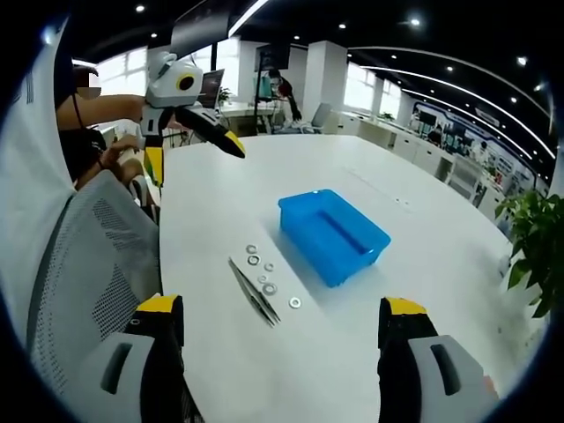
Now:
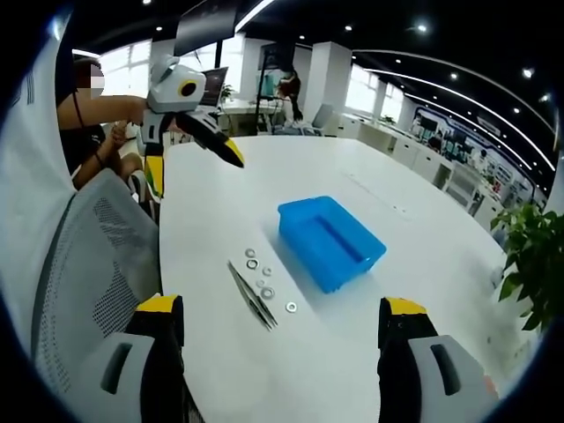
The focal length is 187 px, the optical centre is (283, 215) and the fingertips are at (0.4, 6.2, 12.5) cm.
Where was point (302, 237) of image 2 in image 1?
[305, 231]
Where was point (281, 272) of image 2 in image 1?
[283, 267]
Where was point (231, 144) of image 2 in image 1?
[231, 136]
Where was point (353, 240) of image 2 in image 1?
[357, 232]
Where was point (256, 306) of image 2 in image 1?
[257, 302]
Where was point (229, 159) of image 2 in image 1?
[230, 150]
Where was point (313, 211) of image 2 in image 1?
[315, 206]
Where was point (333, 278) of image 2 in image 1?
[337, 271]
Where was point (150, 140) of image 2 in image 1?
[149, 133]
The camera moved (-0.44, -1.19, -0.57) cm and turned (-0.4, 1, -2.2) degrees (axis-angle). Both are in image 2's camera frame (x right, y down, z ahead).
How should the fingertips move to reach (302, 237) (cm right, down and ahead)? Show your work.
Same point in image 1: (305, 231)
Lens distortion: small
Corrected for the turn = (305, 231) rotated by (0.4, -1, 2.2) degrees = (301, 230)
Parallax in y = 230 - 237 = -7 px, too small to triangulate
Estimated depth: about 27.7 cm
Right of the camera = (x - centre x) * depth / focal length = (302 - 283) * 27.7 / 187 = 2.8 cm
Down from the camera = (y - centre y) * depth / focal length = (237 - 215) * 27.7 / 187 = 3.3 cm
From the fingertips = (right, down, depth) - fingertips = (2.8, 3.3, 27.7) - (0.4, 6.2, 12.5) = (2.4, -2.9, 15.2) cm
Would closing now pinch that exact spot? no
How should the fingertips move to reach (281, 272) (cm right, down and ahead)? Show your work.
Same point in image 1: (283, 267)
Lens distortion: small
Corrected for the turn = (283, 267) rotated by (0.4, -1, 2.2) degrees = (278, 266)
Parallax in y = 266 - 272 = -6 px, too small to triangulate
Estimated depth: about 27.9 cm
Right of the camera: about -0.3 cm
Down from the camera: about 8.9 cm
From the fingertips = (right, down, depth) - fingertips = (-0.3, 8.9, 27.9) - (0.4, 6.2, 12.5) = (-0.7, 2.7, 15.4) cm
Would closing now pinch that exact spot? no
